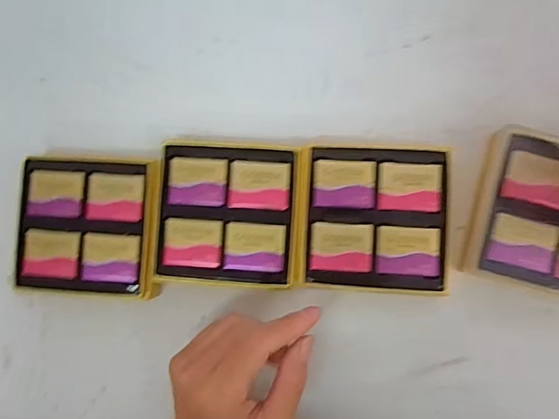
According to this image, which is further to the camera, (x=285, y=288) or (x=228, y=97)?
(x=228, y=97)

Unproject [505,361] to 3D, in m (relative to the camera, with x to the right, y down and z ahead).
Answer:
(0.156, 0.105, 0.330)

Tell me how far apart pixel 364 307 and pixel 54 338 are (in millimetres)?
233

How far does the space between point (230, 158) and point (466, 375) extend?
0.219 meters

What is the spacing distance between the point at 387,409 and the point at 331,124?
206 mm

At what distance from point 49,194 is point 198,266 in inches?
4.66

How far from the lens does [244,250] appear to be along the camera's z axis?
1.062ft

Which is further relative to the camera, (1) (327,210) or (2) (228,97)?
(2) (228,97)

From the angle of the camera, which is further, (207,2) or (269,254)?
(207,2)

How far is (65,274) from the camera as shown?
332 millimetres

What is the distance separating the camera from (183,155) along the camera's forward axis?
12.95 inches

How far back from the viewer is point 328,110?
0.353 m

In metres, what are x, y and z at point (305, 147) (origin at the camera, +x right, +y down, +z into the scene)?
(0.017, -0.041, 0.321)

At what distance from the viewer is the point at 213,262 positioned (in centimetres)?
32.1

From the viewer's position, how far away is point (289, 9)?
1.195 ft

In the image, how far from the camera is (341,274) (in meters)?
0.316

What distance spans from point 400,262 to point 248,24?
21.1 centimetres

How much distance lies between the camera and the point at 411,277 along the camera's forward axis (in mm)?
311

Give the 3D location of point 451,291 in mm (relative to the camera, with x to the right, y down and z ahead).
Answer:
(117, 56, 326)

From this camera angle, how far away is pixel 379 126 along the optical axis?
0.345 meters

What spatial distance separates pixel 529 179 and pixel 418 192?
0.071 metres
